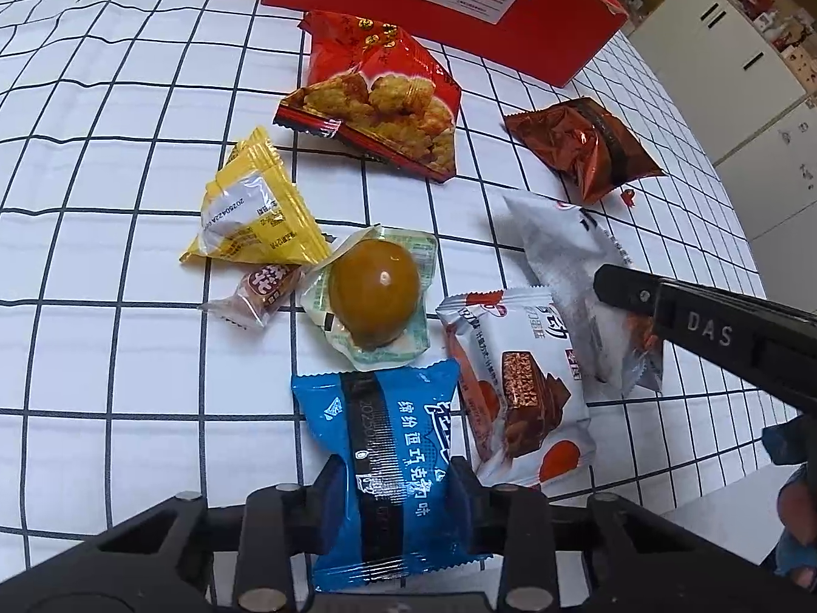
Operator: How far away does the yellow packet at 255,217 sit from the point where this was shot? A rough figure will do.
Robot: 16 cm
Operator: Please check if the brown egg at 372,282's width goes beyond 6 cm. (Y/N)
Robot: N
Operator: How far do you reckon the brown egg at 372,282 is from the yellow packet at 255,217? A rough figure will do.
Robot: 5 cm
